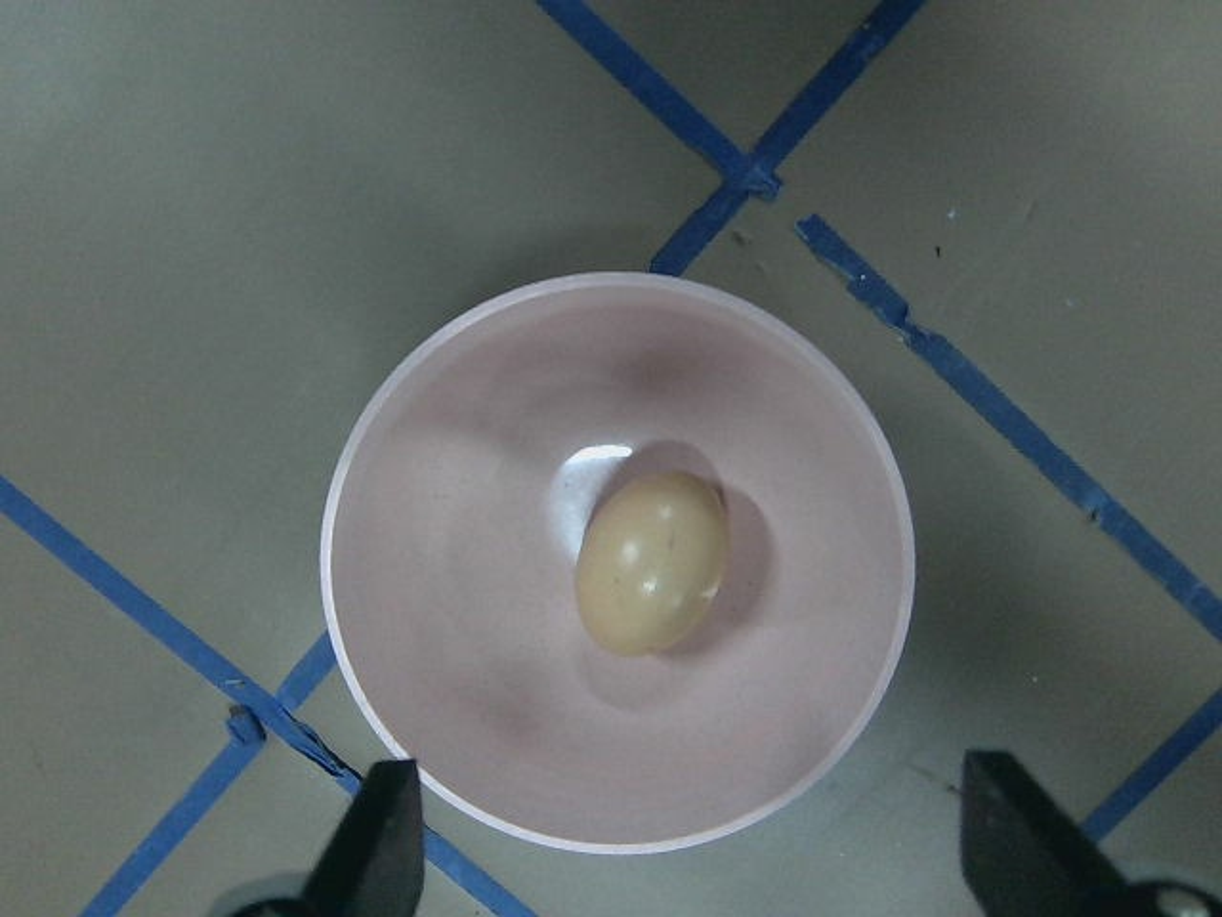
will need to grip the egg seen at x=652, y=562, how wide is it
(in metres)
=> The egg seen at x=652, y=562: about 0.043 m.
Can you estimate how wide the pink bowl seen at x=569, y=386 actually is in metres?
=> I'd estimate 0.149 m.
